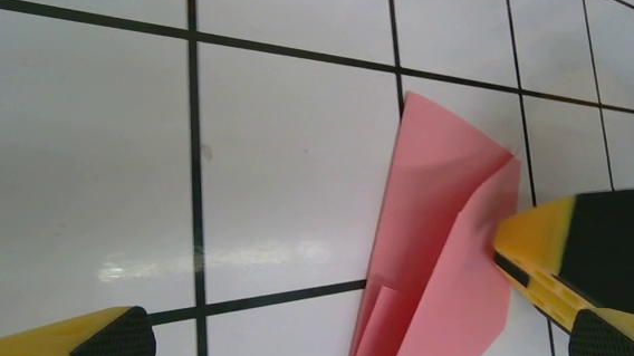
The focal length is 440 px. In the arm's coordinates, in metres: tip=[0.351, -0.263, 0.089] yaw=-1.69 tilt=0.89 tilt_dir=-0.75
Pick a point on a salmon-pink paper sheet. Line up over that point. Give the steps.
Salmon-pink paper sheet: at (435, 299)
Where the gripper would land: (228, 301)
Gap right in the image ~ 0.101 m
Gap up in the image ~ -0.003 m
Image right, in the arm's axes = (cos(yaw), sin(yaw)) = (cos(-1.69), sin(-1.69)) = (-0.119, -0.993)
Image up, in the arm's axes = (-sin(yaw), cos(yaw)) = (0.993, -0.119)
Move = gap right * image right + gap up * image up = 0.101 * (-0.119, -0.993) + (-0.003) * (0.993, -0.119) = (-0.015, -0.100) m
New position = tip + move = (0.351, -0.263) + (-0.015, -0.100) = (0.336, -0.363) m
Length of the move = sqrt((-0.015)**2 + (-0.100)**2) = 0.101 m
Lined up before the move (within 0.02 m)? 0.101 >= 0.02, so no
